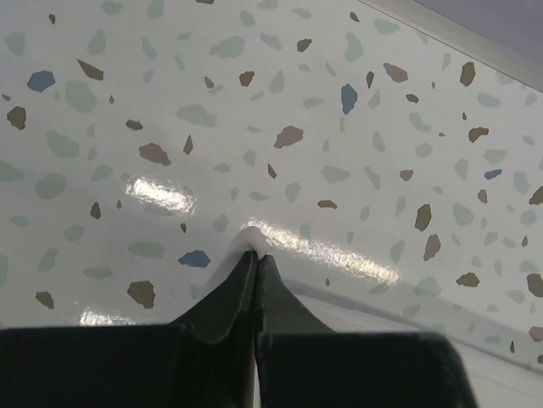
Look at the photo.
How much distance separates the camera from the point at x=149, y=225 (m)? About 0.210 meters
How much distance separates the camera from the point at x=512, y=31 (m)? About 0.260 meters
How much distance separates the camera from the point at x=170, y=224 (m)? About 0.212 meters
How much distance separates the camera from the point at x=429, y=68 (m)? About 0.250 meters
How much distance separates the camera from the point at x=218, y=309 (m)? About 0.084 meters
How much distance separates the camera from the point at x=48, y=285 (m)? About 0.198 meters
